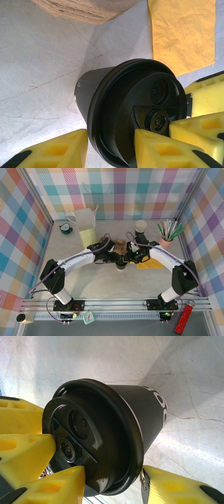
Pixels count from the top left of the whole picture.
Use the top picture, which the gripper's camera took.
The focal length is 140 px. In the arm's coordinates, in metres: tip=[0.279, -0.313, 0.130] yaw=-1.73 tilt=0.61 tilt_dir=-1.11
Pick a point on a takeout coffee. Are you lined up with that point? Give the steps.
Takeout coffee: at (87, 91)
Spot straight below the gripper: (111, 136)
Gap right in the picture ≈ 0.002 m
Gap up in the picture ≈ 0.025 m
Picture right, in the arm's axes = (cos(yaw), sin(yaw)) = (cos(-1.73), sin(-1.73)) = (-0.159, -0.987)
Picture up, in the arm's axes = (-sin(yaw), cos(yaw)) = (0.987, -0.159)
Move = gap right × picture right + gap up × picture up = 0.002 × (-0.159, -0.987) + 0.025 × (0.987, -0.159) = (0.024, -0.006) m
Goal = tip + move = (0.279, -0.313) + (0.024, -0.006) = (0.303, -0.319) m
Length of the move = √(0.024² + (-0.006)²) = 0.025 m
Lined up (within 0.02 m)? 0.025 ≥ 0.02, so no
